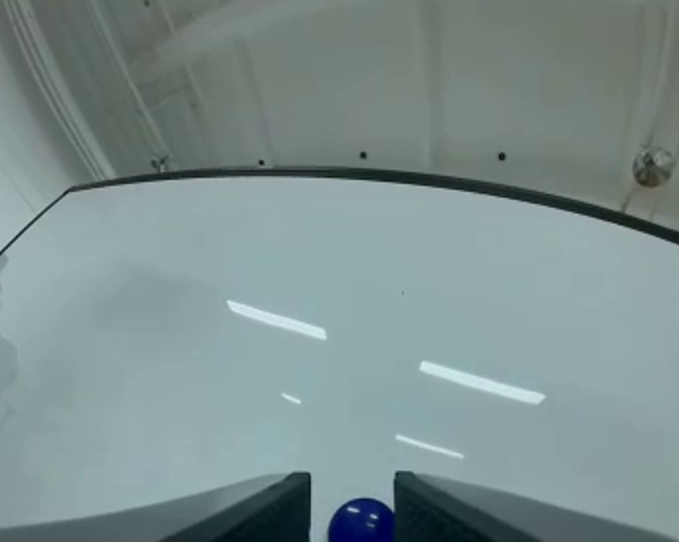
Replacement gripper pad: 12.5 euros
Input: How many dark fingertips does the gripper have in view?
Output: There are two dark fingertips in view.
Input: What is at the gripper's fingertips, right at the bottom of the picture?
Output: A shiny, round blue object
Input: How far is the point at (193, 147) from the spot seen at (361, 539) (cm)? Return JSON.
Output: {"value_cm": 357.0}
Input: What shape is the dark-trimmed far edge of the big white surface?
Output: A gentle curve
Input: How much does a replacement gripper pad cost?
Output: 12.5 euros
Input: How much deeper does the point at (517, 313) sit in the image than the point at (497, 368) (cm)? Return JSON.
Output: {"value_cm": 2.3}
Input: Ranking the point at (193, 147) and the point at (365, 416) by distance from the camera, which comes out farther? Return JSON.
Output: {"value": "point at (193, 147)"}
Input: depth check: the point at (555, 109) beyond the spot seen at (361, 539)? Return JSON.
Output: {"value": true}
